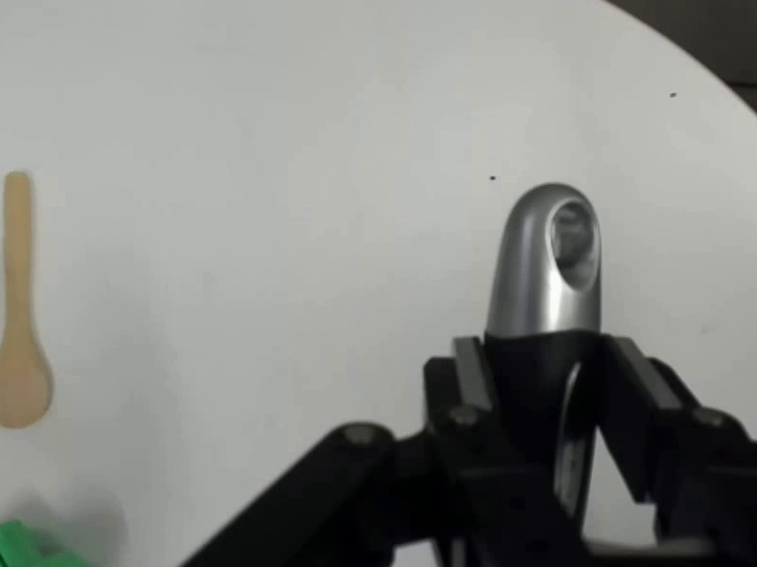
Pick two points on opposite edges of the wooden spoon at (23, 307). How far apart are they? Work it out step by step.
Real size ≈ 12.1 cm
Edge pixels: (16, 428), (31, 191)
Size in the image = √((31 - 16)² + (428 - 191)²) = 237 px
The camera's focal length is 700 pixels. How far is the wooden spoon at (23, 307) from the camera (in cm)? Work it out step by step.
Distance = focal length · real size / size in the image = 700 · 12.1 / 237 = 35.7 cm
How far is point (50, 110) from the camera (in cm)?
36.1
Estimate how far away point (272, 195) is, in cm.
38.8
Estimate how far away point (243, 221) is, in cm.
38.5
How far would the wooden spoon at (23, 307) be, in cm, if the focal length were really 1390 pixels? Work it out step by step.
Distance = focal length · real size / size in the image = 1390 · 12.1 / 237 = 71.0 cm
